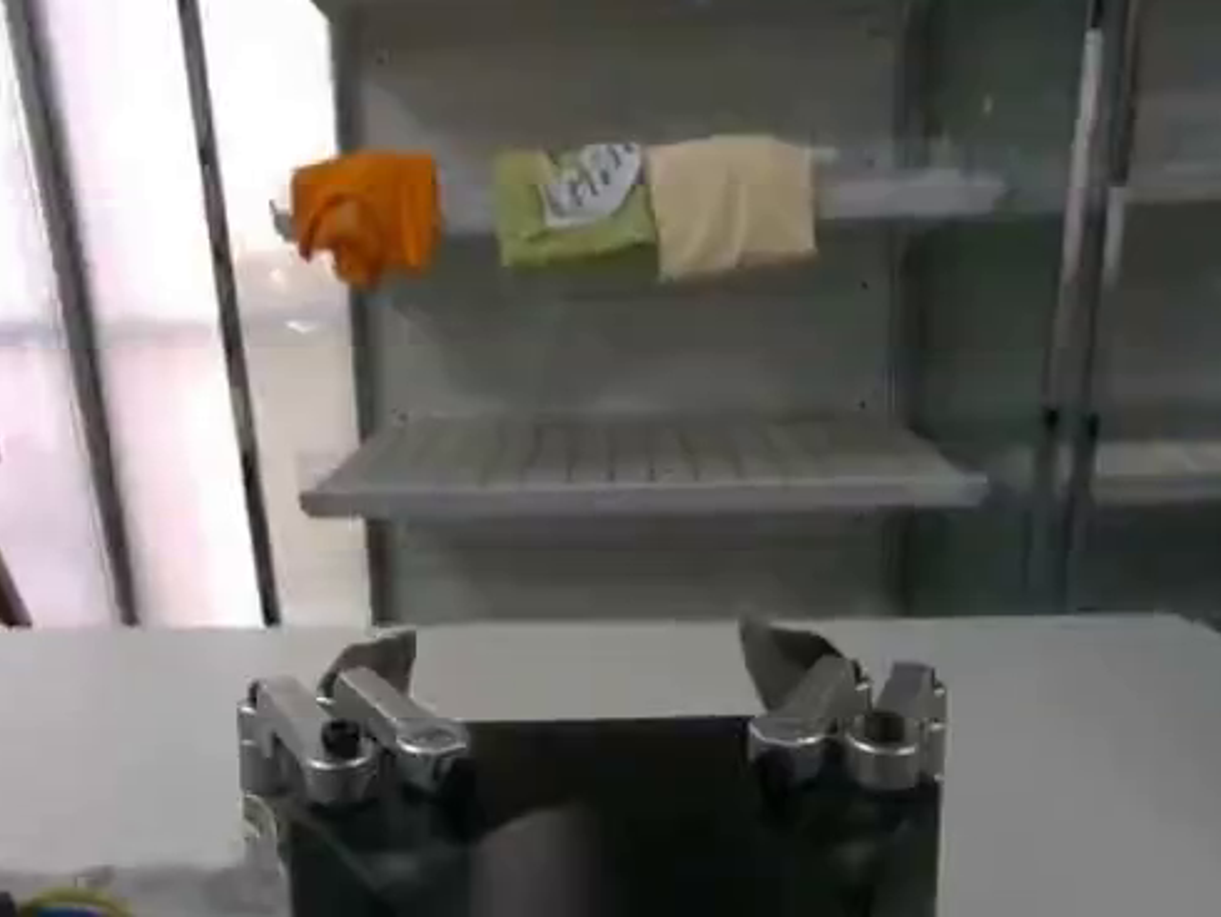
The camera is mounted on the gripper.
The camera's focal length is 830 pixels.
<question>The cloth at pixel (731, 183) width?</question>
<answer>18.7 cm.</answer>
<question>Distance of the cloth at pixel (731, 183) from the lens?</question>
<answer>98.7 cm.</answer>
